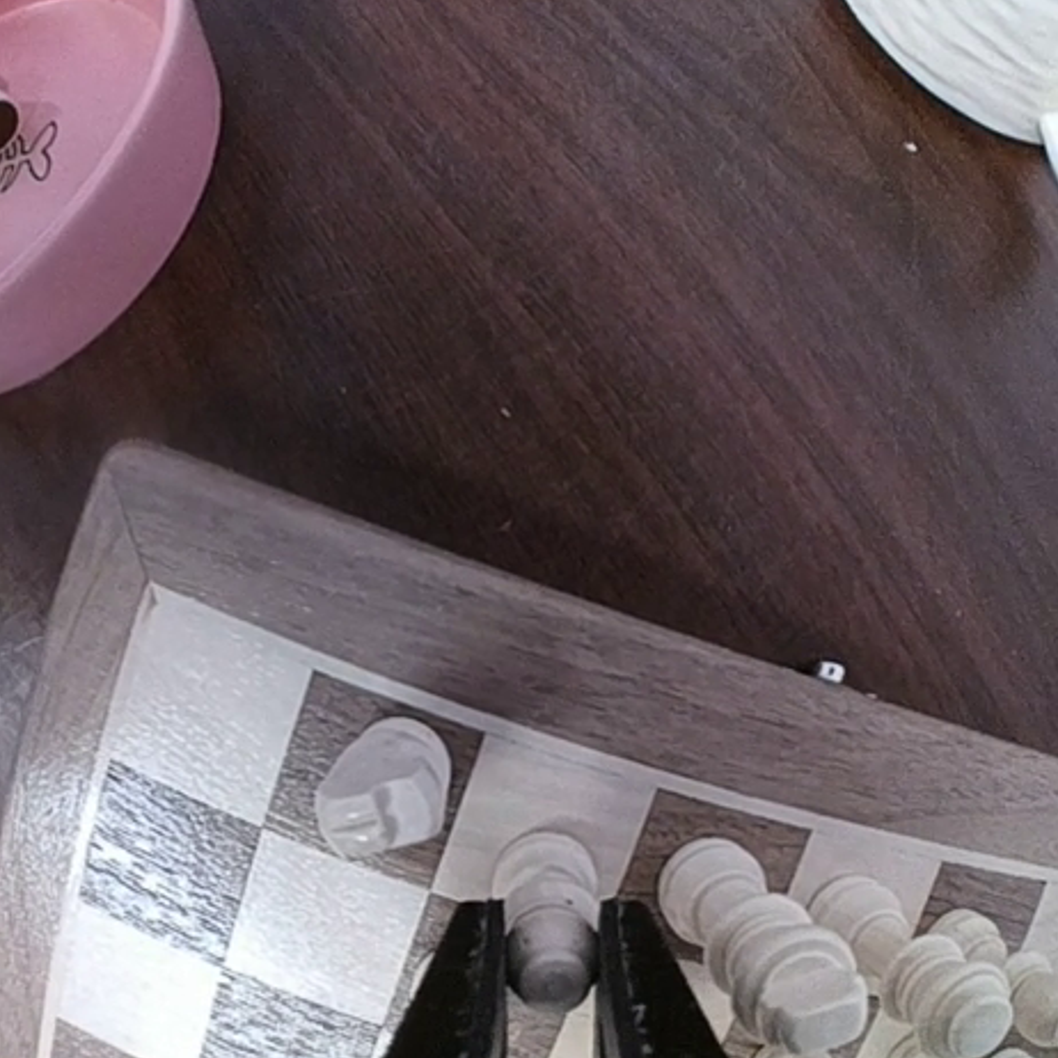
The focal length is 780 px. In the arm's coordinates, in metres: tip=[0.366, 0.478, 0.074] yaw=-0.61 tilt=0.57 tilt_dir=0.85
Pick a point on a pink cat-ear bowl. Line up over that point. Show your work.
Pink cat-ear bowl: pixel (76, 214)
Spot straight below the gripper: (551, 939)
Error right in the image ≈ -0.082 m
Error up in the image ≈ 0.114 m
Image right, in the arm's axes = (cos(yaw), sin(yaw)) = (cos(-0.61), sin(-0.61)) = (0.820, -0.573)
Image up, in the arm's axes = (-sin(yaw), cos(yaw)) = (0.573, 0.820)
Move = error right × image right + error up × image up = -0.082 × (0.820, -0.573) + 0.114 × (0.573, 0.820) = (-0.002, 0.140) m
Target = tip + move = (0.366, 0.478) + (-0.002, 0.140) = (0.364, 0.618) m
Distance to move = √((-0.002)² + 0.140²) = 0.140 m
Lined up to begin with (within 0.02 m)? 0.140 ≥ 0.02, so no
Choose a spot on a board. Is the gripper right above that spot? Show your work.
Board: pixel (177, 930)
Spot straight below the gripper: (551, 939)
Error right in the image ≈ -0.065 m
Error up in the image ≈ -0.014 m
Image right, in the arm's axes = (cos(yaw), sin(yaw)) = (cos(-0.61), sin(-0.61)) = (0.820, -0.573)
Image up, in the arm's axes = (-sin(yaw), cos(yaw)) = (0.573, 0.820)
Move = error right × image right + error up × image up = -0.065 × (0.820, -0.573) + (-0.014) × (0.573, 0.820) = (-0.061, 0.026) m
Target = tip + move = (0.366, 0.478) + (-0.061, 0.026) = (0.305, 0.504) m
Distance to move = √((-0.061)² + 0.026²) = 0.066 m
Lined up (within 0.02 m)? 0.066 ≥ 0.02, so no
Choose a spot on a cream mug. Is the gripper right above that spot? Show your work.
Cream mug: pixel (1038, 60)
Spot straight below the gripper: (551, 939)
Error right in the image ≈ 0.126 m
Error up in the image ≈ 0.171 m
Image right, in the arm's axes = (cos(yaw), sin(yaw)) = (cos(-0.61), sin(-0.61)) = (0.820, -0.573)
Image up, in the arm's axes = (-sin(yaw), cos(yaw)) = (0.573, 0.820)
Move = error right × image right + error up × image up = 0.126 × (0.820, -0.573) + 0.171 × (0.573, 0.820) = (0.201, 0.068) m
Target = tip + move = (0.366, 0.478) + (0.201, 0.068) = (0.567, 0.546) m
Distance to move = √(0.201² + 0.068²) = 0.212 m
Lined up (within 0.02 m)? 0.212 ≥ 0.02, so no
